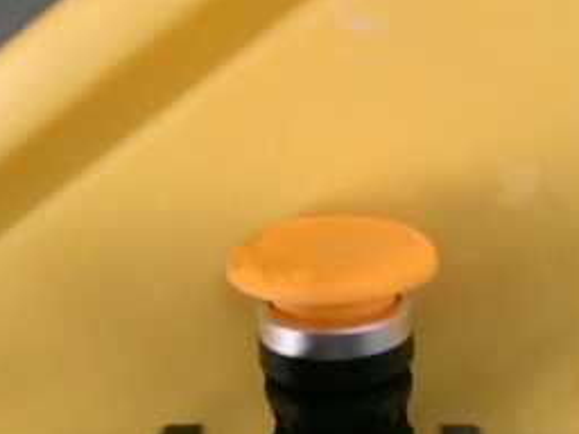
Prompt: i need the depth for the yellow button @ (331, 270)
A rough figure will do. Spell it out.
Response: six inches

